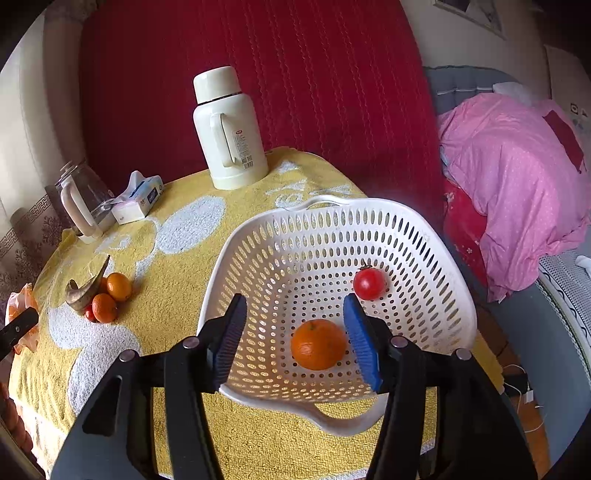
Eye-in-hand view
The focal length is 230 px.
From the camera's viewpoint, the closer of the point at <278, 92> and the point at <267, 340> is the point at <267, 340>.
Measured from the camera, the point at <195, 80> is 32 centimeters away.
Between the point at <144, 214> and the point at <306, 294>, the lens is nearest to the point at <306, 294>.
